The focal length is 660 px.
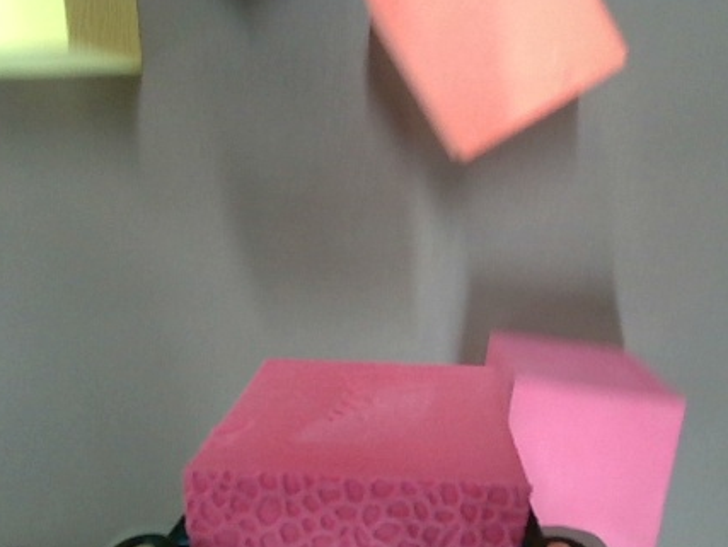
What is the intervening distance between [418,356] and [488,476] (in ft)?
0.544

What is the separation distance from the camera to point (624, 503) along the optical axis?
222mm

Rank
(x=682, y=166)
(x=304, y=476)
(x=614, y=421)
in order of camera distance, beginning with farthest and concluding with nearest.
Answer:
(x=682, y=166), (x=614, y=421), (x=304, y=476)

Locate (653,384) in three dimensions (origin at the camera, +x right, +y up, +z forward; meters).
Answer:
(0.105, -0.040, 0.233)

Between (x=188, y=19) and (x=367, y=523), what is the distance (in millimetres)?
213

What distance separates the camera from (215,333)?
0.921 ft

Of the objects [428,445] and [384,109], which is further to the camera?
[384,109]

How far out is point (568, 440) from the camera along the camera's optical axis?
219 millimetres

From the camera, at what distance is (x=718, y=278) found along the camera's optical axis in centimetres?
26.6

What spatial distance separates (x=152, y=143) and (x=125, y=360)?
9.1 cm

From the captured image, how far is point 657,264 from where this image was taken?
10.48 inches

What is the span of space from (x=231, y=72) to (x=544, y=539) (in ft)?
0.685

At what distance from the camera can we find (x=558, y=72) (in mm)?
198

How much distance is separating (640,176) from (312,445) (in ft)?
0.643

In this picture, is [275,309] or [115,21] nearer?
[115,21]

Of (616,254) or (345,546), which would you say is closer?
(345,546)

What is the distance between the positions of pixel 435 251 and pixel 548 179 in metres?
0.054

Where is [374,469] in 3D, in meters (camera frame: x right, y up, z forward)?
(0.002, -0.034, 0.115)

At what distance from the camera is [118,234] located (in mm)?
275

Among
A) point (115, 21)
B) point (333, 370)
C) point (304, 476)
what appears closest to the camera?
point (304, 476)

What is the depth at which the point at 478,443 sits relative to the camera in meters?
0.125

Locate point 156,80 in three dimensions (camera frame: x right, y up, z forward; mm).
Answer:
(-81, 76, 263)

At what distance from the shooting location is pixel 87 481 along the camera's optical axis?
0.296m
